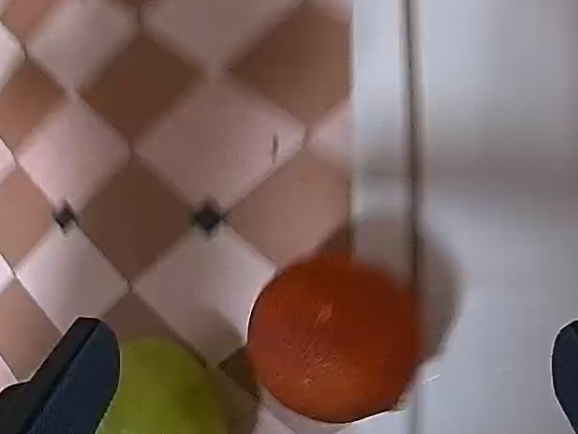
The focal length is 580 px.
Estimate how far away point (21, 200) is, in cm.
27.5
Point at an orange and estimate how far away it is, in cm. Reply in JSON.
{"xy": [334, 330], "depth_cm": 15.5}
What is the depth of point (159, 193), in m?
0.241
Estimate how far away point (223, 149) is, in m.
0.231
